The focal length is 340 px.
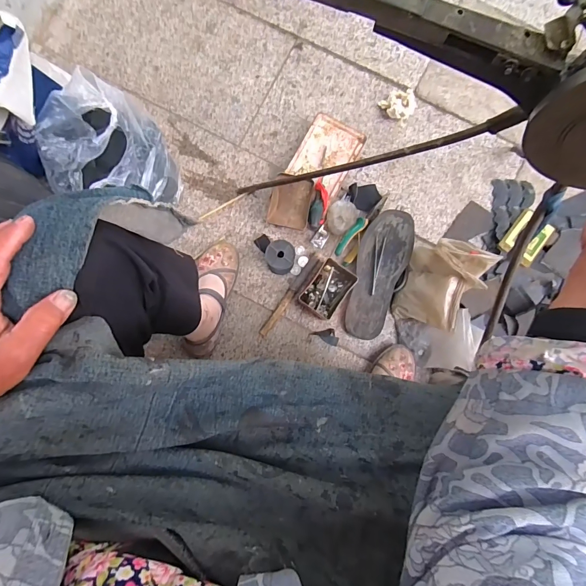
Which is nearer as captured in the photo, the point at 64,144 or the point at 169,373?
the point at 169,373

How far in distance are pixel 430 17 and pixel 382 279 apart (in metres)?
0.49

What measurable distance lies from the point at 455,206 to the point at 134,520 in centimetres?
80.0

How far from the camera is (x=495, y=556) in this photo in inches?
7.53

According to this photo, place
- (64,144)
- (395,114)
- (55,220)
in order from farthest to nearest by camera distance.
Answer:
(395,114)
(64,144)
(55,220)

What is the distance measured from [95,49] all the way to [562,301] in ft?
3.40

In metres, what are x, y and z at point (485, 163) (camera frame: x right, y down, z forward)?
(0.443, -0.299, 0.784)

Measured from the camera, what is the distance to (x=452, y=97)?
0.79 meters

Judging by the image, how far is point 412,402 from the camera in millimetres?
302

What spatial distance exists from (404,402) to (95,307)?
0.941 ft

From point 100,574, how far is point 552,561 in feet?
0.84

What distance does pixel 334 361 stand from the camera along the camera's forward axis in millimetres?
736

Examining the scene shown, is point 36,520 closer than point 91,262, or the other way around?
point 36,520

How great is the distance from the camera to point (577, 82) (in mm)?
270

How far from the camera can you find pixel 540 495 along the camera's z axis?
20.8 centimetres

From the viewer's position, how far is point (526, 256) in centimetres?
73.2

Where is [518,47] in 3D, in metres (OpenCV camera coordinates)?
(0.192, -0.209, 0.289)

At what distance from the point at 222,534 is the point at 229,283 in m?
0.50

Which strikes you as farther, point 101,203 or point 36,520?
point 101,203

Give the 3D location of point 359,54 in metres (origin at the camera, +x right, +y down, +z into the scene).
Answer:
(0.155, -0.560, 0.796)

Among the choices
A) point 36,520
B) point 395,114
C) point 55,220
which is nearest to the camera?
point 36,520

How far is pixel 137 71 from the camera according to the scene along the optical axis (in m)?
0.80

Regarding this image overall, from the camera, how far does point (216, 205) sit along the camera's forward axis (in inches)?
30.32
